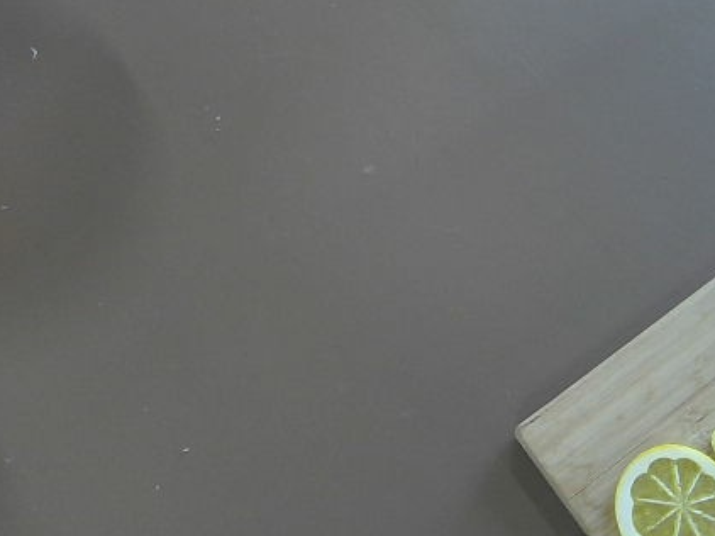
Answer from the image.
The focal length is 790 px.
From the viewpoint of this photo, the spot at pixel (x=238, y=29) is 46.9 cm away.
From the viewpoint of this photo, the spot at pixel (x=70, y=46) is 47.4 cm away.
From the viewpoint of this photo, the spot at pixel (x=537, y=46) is 45.3 cm away.
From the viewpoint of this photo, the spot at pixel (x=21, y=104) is 46.5 cm away.
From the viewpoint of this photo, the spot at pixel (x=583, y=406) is 38.1 cm away.
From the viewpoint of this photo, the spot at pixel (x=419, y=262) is 42.3 cm away.
